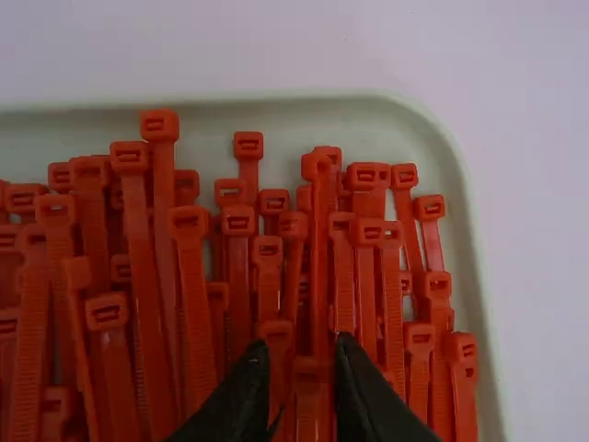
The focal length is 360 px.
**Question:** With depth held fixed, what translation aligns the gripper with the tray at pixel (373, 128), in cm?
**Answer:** That's 2.4 centimetres to the right and 4.8 centimetres up.

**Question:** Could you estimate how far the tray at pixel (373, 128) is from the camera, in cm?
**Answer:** Estimated at 12.4 centimetres.

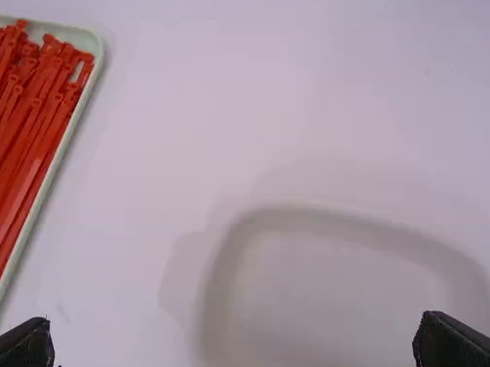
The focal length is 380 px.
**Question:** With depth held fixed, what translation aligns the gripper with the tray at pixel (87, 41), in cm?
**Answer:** That's 14.6 centimetres to the left and 4.8 centimetres up.

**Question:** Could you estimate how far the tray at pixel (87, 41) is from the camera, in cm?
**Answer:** Estimated at 37.1 centimetres.

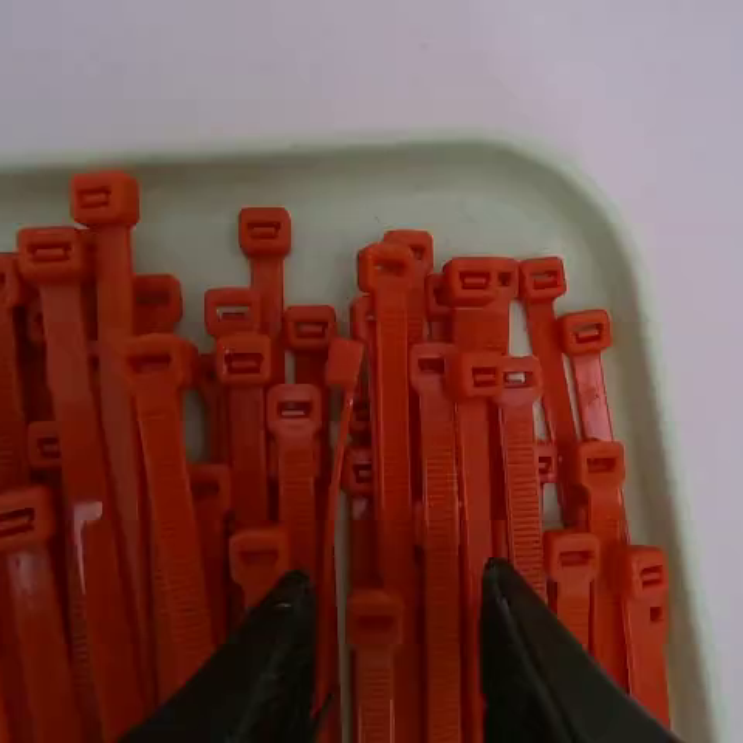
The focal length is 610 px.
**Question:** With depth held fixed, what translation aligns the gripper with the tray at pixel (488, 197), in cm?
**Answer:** That's 1.8 centimetres to the right and 5.2 centimetres up.

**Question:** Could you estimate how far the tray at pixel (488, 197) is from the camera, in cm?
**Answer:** Estimated at 12.0 centimetres.

